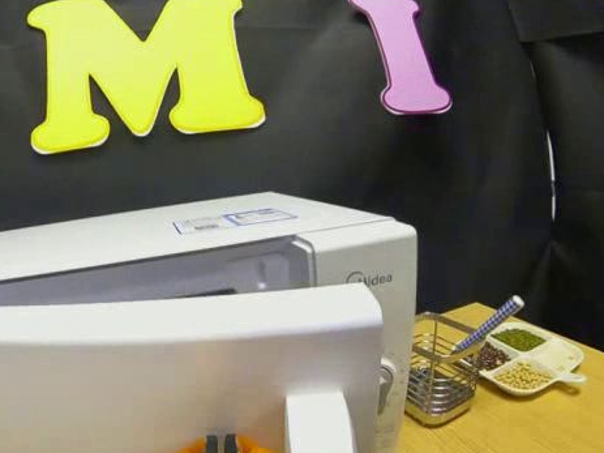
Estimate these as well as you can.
- Please tell me the depth of the handle near (x=324, y=439) as seen from the camera. Answer in millimetres.
- Roughly 118 millimeters.
- Which is further into the scene, point (x=65, y=265) or point (x=335, y=396)?
- Point (x=65, y=265).
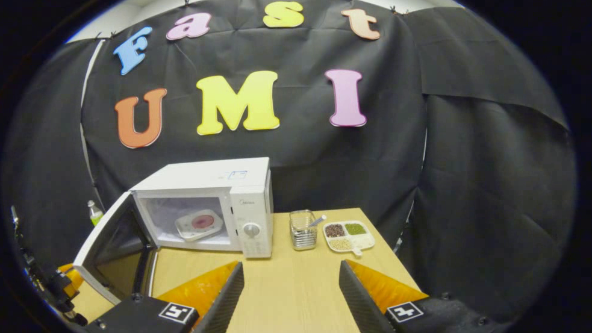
- Please tell me the depth of the white microwave near (x=235, y=200) as seen from the camera. Answer in millimetres.
- Roughly 426 millimeters.
- Which is further into the scene, point (x=327, y=277) or point (x=205, y=220)?
- Point (x=205, y=220).
